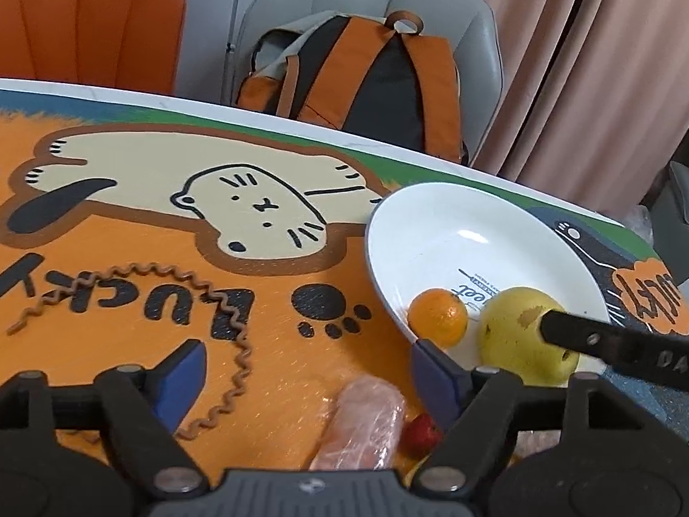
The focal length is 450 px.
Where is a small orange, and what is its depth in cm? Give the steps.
Location: (437, 313)
Edges: (411, 303), (466, 329)
Apparent size = sqrt((466 - 411)^2 + (329 - 303)^2) = 61 px
True size ≈ 3.8 cm
Depth = focal length * true size / apparent size = 450 * 3.8 / 61 = 28.0 cm
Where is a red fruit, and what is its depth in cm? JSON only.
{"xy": [421, 436], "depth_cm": 22.4}
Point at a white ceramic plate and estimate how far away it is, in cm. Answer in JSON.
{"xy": [467, 242], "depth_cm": 36.4}
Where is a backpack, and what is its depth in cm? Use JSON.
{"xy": [356, 74], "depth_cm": 66.8}
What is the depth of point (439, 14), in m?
0.729
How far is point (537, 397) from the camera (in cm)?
8.6
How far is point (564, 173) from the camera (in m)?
1.659
